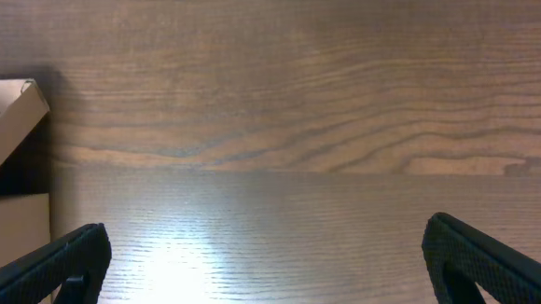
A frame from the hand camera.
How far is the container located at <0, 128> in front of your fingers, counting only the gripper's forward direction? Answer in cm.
18.7
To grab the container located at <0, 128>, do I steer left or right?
left
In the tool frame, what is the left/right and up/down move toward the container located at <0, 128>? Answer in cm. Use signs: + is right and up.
[-24.5, -4.1]
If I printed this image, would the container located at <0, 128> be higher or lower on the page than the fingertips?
higher
